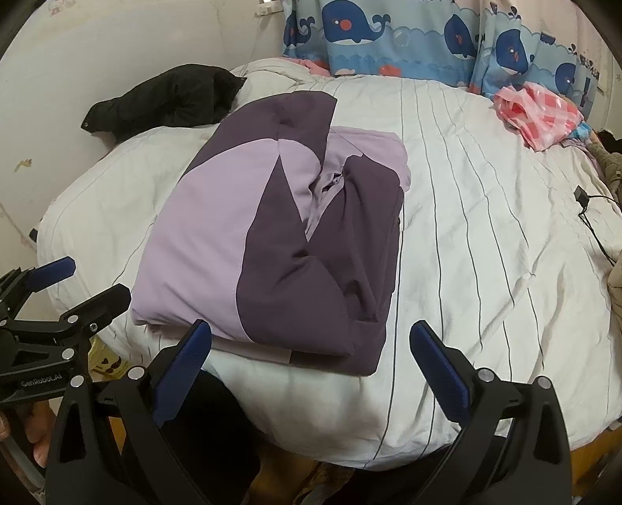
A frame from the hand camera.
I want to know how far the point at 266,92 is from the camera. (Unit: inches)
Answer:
The estimated depth of the point at 266,92 from the camera is 29.1in.
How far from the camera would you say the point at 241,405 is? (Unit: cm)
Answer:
From the lens, the point at 241,405 is about 22.1cm away.
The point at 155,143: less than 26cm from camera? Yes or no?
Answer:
No.
